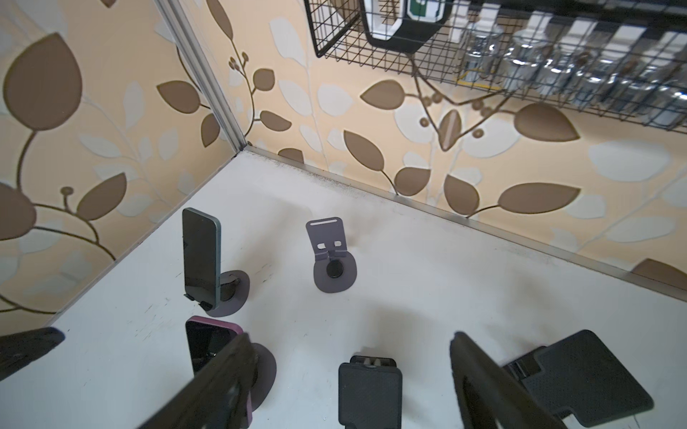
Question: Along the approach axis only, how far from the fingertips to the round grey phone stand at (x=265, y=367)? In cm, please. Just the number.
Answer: 17.0

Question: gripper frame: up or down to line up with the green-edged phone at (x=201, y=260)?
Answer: down

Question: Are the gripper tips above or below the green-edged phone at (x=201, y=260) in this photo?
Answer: below

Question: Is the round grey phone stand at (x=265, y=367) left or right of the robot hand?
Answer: left

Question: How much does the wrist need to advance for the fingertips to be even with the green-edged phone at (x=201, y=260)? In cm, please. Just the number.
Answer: 23.4

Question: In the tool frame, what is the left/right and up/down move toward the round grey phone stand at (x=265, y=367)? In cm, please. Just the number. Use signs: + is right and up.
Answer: -13.2, -28.9

